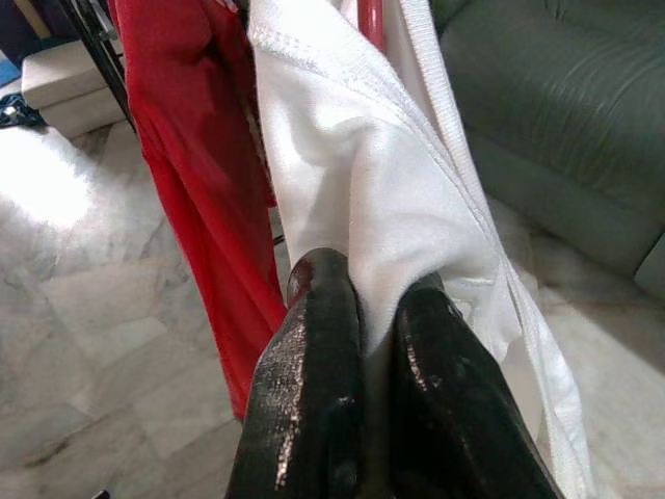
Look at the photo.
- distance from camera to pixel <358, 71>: 3.5 in
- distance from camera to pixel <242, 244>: 13.0 in
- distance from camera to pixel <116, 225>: 48.6 in
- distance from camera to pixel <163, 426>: 32.3 in
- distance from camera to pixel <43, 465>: 31.9 in
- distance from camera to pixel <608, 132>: 26.2 in
